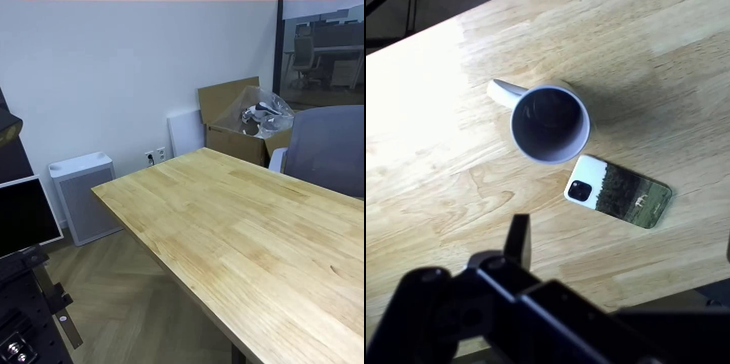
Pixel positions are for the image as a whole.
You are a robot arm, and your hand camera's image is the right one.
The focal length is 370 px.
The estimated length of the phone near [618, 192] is 15 centimeters.
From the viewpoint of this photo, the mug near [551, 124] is 51 centimeters away.
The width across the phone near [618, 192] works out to 8 centimeters.
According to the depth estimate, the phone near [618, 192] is 55 centimeters from the camera.
